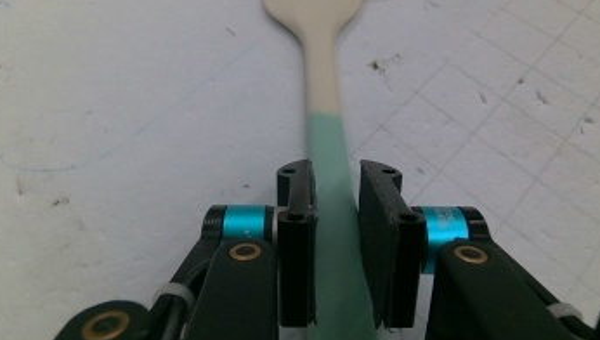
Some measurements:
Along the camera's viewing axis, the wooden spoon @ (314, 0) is one hundred forty-nine millimetres out.
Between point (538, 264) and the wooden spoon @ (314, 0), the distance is one hundred twenty millimetres.
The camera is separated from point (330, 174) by one hundred two millimetres.
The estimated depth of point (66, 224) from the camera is one hundred twelve millimetres.
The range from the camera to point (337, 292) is eighty-six millimetres.
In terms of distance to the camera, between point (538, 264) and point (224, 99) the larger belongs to point (224, 99).
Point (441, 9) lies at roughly one hundred fifty-one millimetres from the camera.
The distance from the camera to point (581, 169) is one hundred twenty millimetres.
